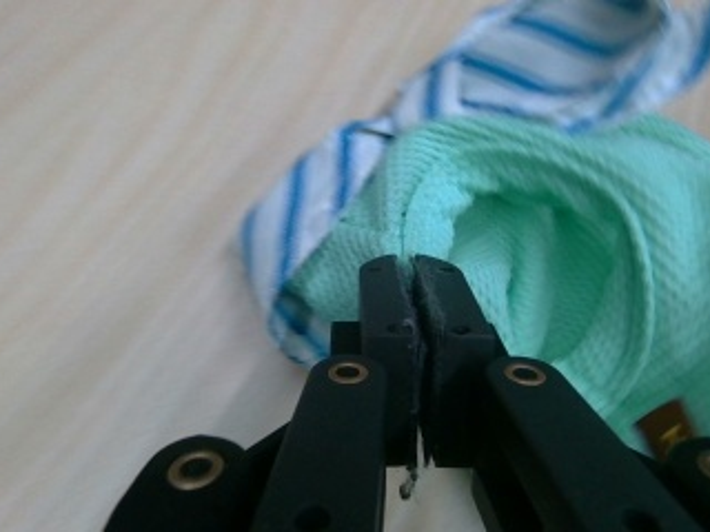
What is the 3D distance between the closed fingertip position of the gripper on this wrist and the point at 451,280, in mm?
20

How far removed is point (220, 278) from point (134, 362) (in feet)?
0.108

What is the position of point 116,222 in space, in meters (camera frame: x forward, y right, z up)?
(0.151, -0.075, 0.014)

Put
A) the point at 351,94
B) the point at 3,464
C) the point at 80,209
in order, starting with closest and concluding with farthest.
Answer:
the point at 3,464 → the point at 80,209 → the point at 351,94

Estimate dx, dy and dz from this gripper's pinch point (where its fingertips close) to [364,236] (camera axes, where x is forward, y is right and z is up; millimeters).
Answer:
(9, -10, 14)

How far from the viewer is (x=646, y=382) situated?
10.7 centimetres

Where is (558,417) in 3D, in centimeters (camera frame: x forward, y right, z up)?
(6.3, 2.7, -2.0)

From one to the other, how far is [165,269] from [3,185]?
0.213 feet

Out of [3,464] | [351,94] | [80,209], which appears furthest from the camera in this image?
[351,94]

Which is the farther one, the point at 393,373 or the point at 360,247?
the point at 360,247

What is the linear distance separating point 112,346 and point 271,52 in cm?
12.1

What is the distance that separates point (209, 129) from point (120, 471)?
11.0 cm

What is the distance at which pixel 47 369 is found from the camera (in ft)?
0.433

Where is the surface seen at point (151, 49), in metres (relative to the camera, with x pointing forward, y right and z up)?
(0.183, -0.077, 0.082)

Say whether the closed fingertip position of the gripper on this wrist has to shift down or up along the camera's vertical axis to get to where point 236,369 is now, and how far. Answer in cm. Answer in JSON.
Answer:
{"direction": "down", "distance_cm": 2.2}

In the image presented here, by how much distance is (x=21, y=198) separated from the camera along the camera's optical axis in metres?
0.155

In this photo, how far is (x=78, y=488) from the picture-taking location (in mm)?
120

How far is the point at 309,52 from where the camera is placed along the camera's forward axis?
18.3 centimetres

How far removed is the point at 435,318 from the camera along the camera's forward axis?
0.272 feet

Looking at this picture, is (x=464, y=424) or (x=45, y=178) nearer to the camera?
(x=464, y=424)

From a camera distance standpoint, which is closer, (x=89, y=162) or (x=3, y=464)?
(x=3, y=464)

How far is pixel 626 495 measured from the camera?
4.9 centimetres

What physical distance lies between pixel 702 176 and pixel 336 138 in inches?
3.82

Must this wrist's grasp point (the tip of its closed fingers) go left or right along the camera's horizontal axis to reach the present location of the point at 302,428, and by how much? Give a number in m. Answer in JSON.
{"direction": "left", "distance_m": 0.019}

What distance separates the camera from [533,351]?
0.119 m

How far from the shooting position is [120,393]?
12.9 centimetres

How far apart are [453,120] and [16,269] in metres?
0.136
